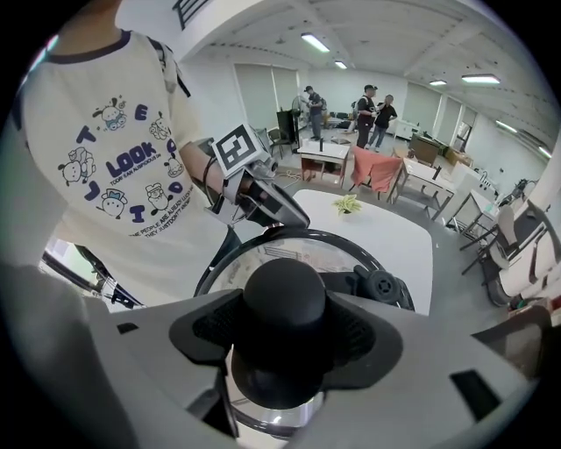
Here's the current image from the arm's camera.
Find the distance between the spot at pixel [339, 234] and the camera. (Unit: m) 0.43
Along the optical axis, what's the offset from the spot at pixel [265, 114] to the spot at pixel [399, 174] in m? -1.79
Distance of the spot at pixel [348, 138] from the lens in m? 3.00
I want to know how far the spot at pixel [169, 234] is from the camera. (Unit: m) 0.23
